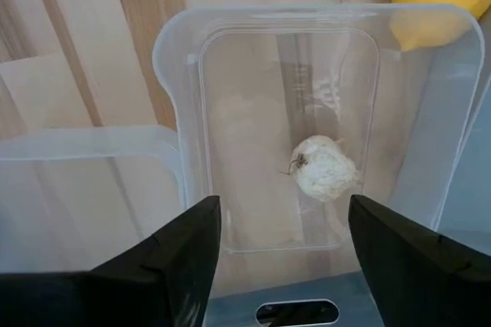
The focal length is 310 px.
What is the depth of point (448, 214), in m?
0.259
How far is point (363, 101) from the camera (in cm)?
21.7
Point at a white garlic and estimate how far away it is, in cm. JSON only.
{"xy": [324, 171], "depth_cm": 19.4}
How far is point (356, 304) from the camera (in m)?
0.227
